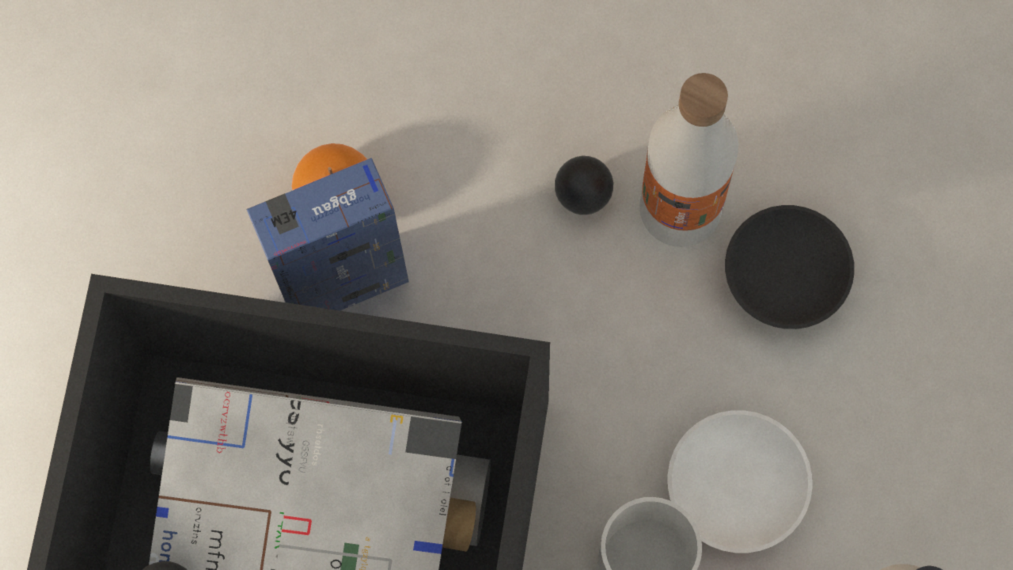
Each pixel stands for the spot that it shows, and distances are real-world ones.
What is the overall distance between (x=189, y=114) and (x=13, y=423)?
261mm

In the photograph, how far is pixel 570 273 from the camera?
158.1 centimetres

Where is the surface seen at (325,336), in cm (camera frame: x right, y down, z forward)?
(-11.8, 3.4, 142.6)

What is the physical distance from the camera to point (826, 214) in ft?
5.219

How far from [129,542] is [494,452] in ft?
0.865

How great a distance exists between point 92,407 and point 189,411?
72mm

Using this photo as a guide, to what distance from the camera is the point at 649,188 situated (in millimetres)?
1510

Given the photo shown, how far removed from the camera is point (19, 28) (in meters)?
1.639

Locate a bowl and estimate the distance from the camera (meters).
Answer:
(789, 267), 1.576 meters

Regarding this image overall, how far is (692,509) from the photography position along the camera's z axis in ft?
4.999

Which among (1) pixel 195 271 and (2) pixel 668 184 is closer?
(2) pixel 668 184

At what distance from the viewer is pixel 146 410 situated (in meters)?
1.554

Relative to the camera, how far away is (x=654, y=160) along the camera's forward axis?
4.775 ft

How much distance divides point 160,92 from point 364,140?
0.158 metres

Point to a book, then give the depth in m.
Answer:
(301, 482), 1.404 m

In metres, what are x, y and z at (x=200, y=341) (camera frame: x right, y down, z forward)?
(-0.210, 0.039, 1.498)

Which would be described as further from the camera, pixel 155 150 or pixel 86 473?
pixel 155 150

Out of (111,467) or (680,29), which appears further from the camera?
(680,29)

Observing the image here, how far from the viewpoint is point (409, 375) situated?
1.497 meters
